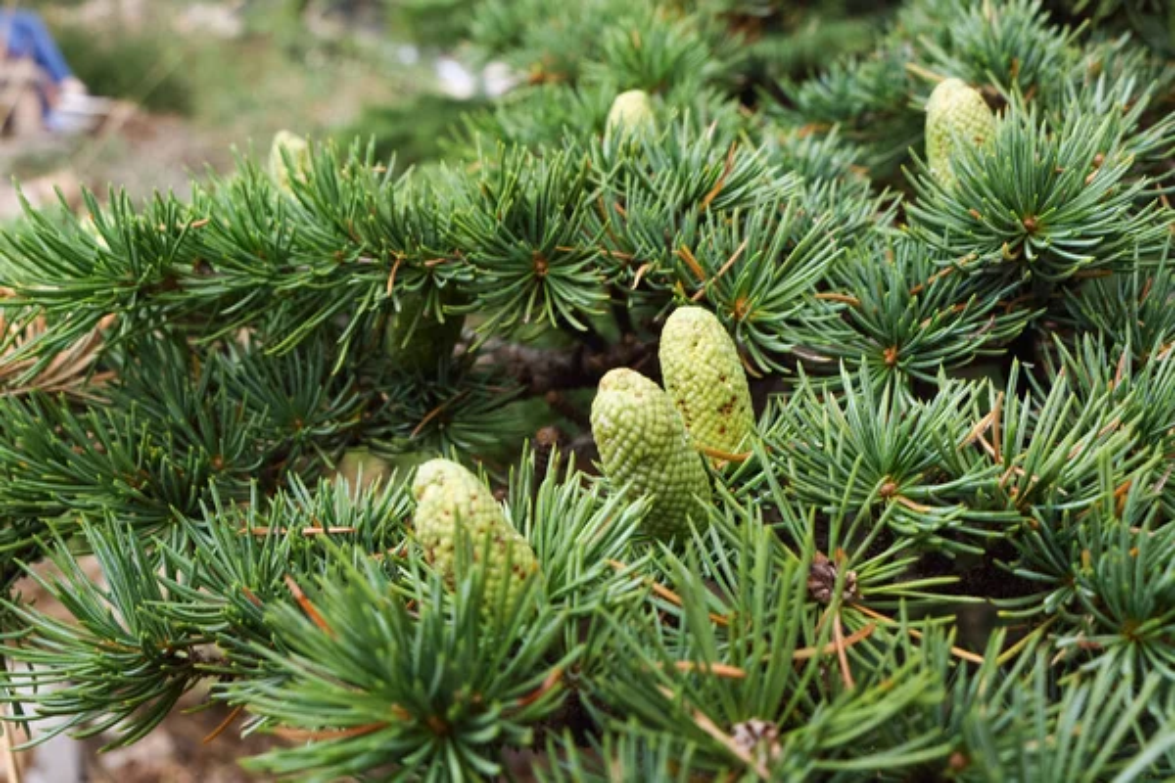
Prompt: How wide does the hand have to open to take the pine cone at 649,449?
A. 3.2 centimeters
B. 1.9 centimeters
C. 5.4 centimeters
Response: A.

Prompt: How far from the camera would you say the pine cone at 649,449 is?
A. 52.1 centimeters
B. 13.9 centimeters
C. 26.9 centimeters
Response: A.

